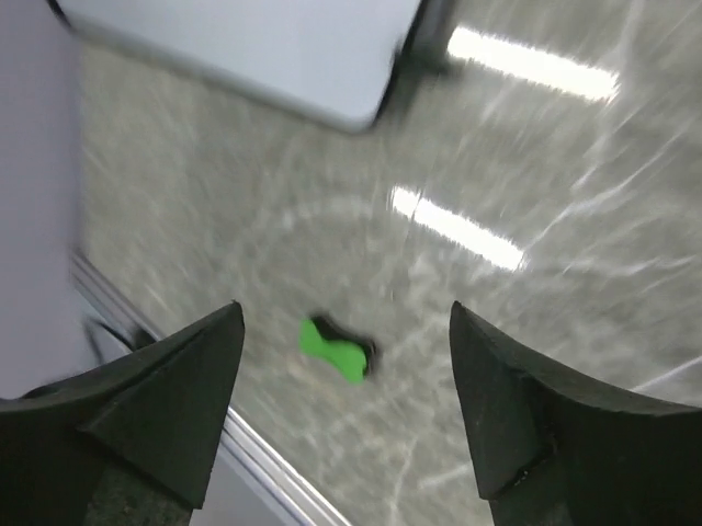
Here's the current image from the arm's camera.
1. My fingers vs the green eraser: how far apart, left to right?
Just about 2.3 centimetres left.
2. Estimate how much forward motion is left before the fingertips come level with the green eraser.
10.3 centimetres or so.
